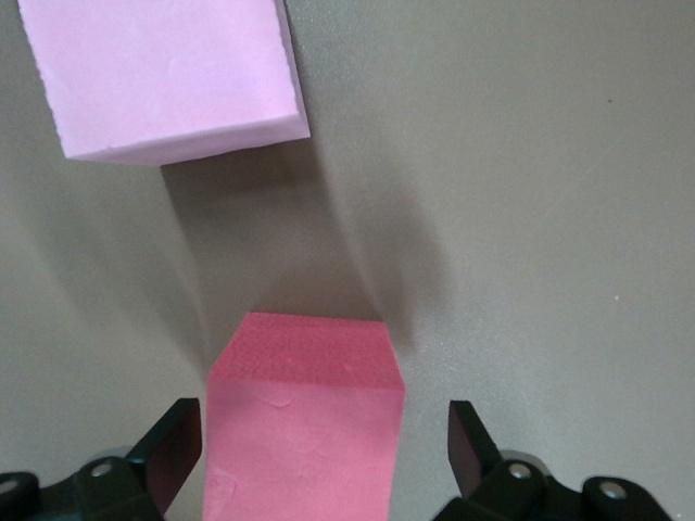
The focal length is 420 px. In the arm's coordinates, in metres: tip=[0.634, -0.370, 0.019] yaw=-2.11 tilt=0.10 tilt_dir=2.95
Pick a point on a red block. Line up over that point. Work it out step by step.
Red block: pixel (305, 423)
Where the gripper would land: (324, 424)
Error right in the image ~ -0.004 m
Error up in the image ~ 0.021 m
Image right, in the arm's axes = (cos(yaw), sin(yaw)) = (cos(-2.11), sin(-2.11)) = (-0.513, -0.858)
Image up, in the arm's axes = (-sin(yaw), cos(yaw)) = (0.858, -0.513)
Move = error right * image right + error up * image up = -0.004 * (-0.513, -0.858) + 0.021 * (0.858, -0.513) = (0.020, -0.007) m
New position = tip + move = (0.634, -0.370) + (0.020, -0.007) = (0.654, -0.377) m
Length of the move = sqrt(0.020**2 + (-0.007)**2) = 0.021 m
Lined up already (within 0.02 m)? 0.021 >= 0.02, so no
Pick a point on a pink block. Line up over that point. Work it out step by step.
Pink block: pixel (163, 70)
Where the gripper would land: (324, 424)
Error right in the image ~ -0.035 m
Error up in the image ~ 0.121 m
Image right, in the arm's axes = (cos(yaw), sin(yaw)) = (cos(-2.11), sin(-2.11)) = (-0.513, -0.858)
Image up, in the arm's axes = (-sin(yaw), cos(yaw)) = (0.858, -0.513)
Move = error right * image right + error up * image up = -0.035 * (-0.513, -0.858) + 0.121 * (0.858, -0.513) = (0.122, -0.032) m
New position = tip + move = (0.634, -0.370) + (0.122, -0.032) = (0.756, -0.402) m
Length of the move = sqrt(0.122**2 + (-0.032)**2) = 0.126 m
Lined up already (within 0.02 m)? 0.126 >= 0.02, so no
